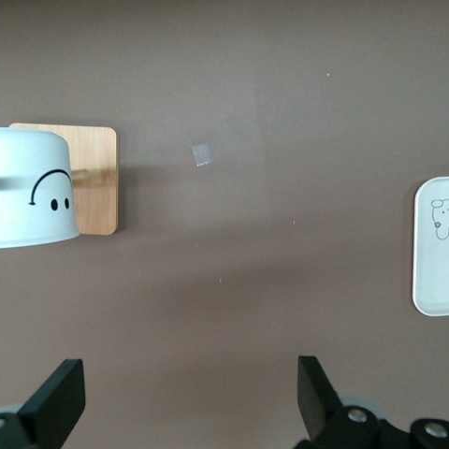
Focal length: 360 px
I can touch the cup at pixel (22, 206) with my fingertips by moving thirteen centimetres left, seven centimetres up and eleven centimetres forward.
